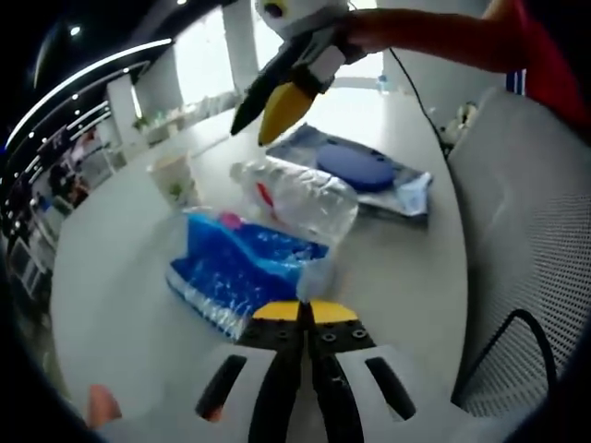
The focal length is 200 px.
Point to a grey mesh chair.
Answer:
[526,258]

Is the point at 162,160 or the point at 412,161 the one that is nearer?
the point at 162,160

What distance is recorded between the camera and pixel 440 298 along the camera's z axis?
12.0cm

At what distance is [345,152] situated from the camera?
0.856 feet

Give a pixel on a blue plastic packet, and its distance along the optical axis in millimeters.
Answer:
(236,268), 130 millimeters

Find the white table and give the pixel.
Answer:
(112, 295)

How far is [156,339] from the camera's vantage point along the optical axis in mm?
109

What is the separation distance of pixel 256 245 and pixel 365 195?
0.423 feet

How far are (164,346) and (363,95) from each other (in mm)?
1439

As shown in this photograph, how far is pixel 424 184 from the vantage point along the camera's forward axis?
0.203 meters

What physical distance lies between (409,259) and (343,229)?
70 millimetres

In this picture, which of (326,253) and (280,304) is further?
(326,253)

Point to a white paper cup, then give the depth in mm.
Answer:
[173, 178], 207 mm

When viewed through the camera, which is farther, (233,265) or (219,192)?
(219,192)

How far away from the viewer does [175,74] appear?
2.753 metres

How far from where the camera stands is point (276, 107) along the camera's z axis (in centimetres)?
11.9

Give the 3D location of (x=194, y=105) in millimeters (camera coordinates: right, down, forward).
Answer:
(-1919, -1966, 2641)

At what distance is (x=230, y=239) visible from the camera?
0.137m

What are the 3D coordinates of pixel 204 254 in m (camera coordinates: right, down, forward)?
(-0.080, 0.030, 0.142)

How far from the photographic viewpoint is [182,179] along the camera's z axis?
218 millimetres

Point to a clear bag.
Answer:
[411,194]

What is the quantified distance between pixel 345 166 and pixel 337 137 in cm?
7.9

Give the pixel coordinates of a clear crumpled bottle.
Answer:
(301, 196)
